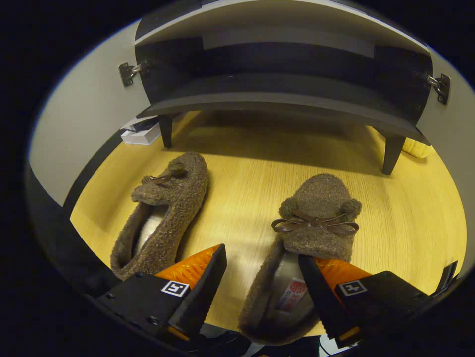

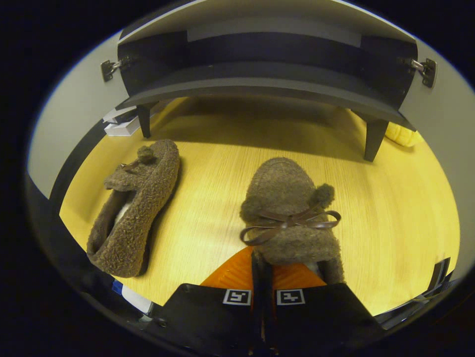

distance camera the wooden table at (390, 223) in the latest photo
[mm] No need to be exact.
140 mm.
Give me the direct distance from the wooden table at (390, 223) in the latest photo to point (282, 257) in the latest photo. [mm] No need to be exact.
194 mm.
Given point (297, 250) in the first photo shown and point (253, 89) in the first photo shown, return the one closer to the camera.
Point (297, 250) in the first photo shown.
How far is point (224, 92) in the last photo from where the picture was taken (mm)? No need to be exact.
166 mm.
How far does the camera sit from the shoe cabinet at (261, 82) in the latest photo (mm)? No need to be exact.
160 mm.
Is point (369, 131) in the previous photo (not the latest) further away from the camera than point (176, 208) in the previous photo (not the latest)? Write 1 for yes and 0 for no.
1
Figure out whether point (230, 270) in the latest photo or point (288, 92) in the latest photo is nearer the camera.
Point (230, 270) in the latest photo.
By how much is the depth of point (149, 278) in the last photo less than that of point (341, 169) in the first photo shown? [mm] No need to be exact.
86 mm.
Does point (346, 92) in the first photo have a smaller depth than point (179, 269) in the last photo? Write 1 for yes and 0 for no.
0
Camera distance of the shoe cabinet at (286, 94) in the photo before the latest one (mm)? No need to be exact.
184 mm.
